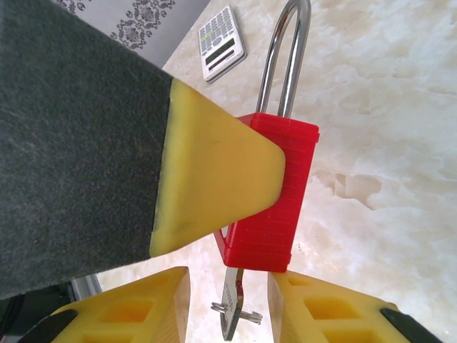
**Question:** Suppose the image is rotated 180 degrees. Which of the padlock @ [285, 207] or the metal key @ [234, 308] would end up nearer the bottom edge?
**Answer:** the padlock

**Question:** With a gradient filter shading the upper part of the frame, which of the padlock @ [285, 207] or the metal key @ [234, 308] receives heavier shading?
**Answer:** the padlock

